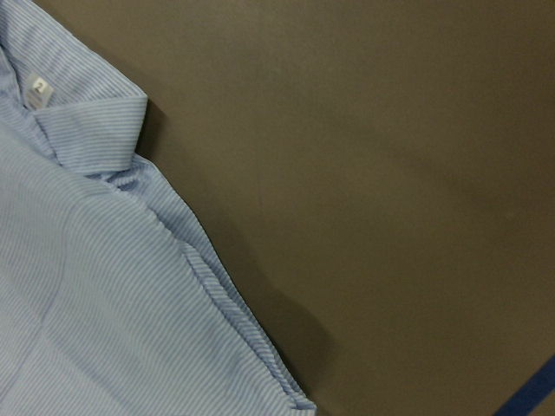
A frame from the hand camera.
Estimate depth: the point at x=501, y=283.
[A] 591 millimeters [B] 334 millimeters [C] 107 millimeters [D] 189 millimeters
D
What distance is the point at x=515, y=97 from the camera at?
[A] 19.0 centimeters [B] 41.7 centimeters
A
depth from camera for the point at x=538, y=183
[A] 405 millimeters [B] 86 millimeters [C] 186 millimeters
C
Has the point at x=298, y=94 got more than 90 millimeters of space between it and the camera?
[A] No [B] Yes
B
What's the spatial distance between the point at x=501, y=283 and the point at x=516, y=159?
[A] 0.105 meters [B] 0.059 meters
B
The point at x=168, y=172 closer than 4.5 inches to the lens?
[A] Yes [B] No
B
